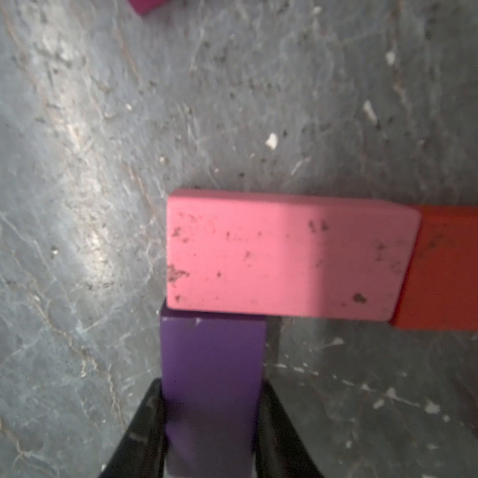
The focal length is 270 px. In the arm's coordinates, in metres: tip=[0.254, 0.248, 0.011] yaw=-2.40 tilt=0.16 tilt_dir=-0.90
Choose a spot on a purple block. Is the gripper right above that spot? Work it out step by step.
Purple block: pixel (212, 345)
Spot straight below the gripper: (214, 392)
Offset right in the picture ≈ -0.002 m
Offset up in the picture ≈ 0.028 m
Picture right, in the arm's axes = (cos(yaw), sin(yaw)) = (cos(-2.40), sin(-2.40)) = (-0.737, -0.675)
Picture up, in the arm's axes = (-sin(yaw), cos(yaw)) = (0.675, -0.737)
Move = offset right * picture right + offset up * picture up = -0.002 * (-0.737, -0.675) + 0.028 * (0.675, -0.737) = (0.020, -0.019) m
New position = tip + move = (0.254, 0.248) + (0.020, -0.019) = (0.274, 0.229) m
Length of the move = sqrt(0.020^2 + (-0.019)^2) = 0.028 m
Lined up (within 0.02 m)? 0.028 >= 0.02, so no
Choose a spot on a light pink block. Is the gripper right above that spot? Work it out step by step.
Light pink block: pixel (270, 254)
Spot straight below the gripper: (214, 392)
Offset right in the picture ≈ 0.013 m
Offset up in the picture ≈ 0.053 m
Picture right, in the arm's axes = (cos(yaw), sin(yaw)) = (cos(-2.40), sin(-2.40)) = (-0.737, -0.675)
Picture up, in the arm's axes = (-sin(yaw), cos(yaw)) = (0.675, -0.737)
Move = offset right * picture right + offset up * picture up = 0.013 * (-0.737, -0.675) + 0.053 * (0.675, -0.737) = (0.026, -0.048) m
New position = tip + move = (0.254, 0.248) + (0.026, -0.048) = (0.280, 0.200) m
Length of the move = sqrt(0.026^2 + (-0.048)^2) = 0.055 m
Lined up (within 0.02 m)? 0.055 >= 0.02, so no
